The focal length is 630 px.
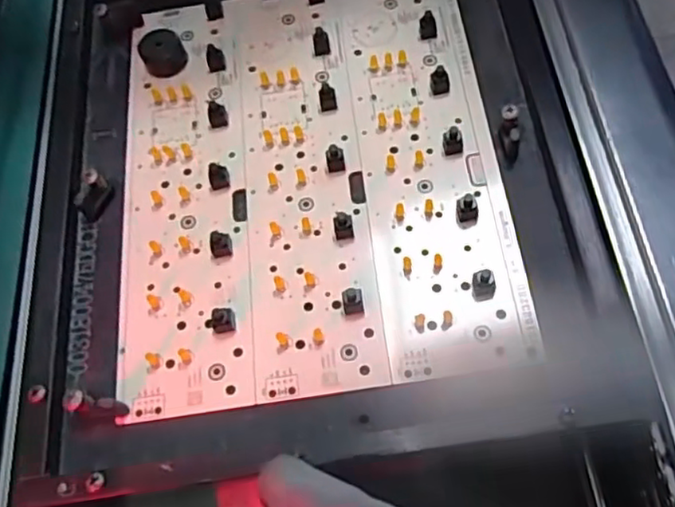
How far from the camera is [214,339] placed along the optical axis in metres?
0.261

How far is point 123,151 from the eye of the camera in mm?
312

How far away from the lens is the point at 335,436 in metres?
0.240

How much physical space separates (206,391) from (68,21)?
0.215 m

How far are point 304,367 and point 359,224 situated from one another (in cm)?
6.7

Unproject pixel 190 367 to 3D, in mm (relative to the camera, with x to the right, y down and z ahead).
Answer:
(-59, 46, 257)

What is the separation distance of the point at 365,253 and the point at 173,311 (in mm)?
85

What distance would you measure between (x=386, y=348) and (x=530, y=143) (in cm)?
11.8

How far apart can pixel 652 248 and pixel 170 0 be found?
0.271 metres

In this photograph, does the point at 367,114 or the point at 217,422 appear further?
the point at 367,114

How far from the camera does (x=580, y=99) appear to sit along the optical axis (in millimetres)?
285

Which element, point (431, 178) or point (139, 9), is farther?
point (139, 9)

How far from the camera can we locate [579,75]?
28.9cm

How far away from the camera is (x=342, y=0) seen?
1.096ft

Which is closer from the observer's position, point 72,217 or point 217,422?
point 217,422

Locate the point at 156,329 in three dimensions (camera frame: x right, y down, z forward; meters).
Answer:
(-0.075, 0.032, 0.266)

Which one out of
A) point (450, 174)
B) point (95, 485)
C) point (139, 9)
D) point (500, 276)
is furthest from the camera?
point (139, 9)

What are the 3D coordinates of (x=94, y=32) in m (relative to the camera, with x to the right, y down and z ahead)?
(-0.124, -0.113, 0.335)

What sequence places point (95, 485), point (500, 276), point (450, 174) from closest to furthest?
point (95, 485)
point (500, 276)
point (450, 174)

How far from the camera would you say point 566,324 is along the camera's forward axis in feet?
0.804

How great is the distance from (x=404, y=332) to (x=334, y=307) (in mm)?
31

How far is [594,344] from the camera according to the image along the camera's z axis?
239 mm

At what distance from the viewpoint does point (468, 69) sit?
307mm
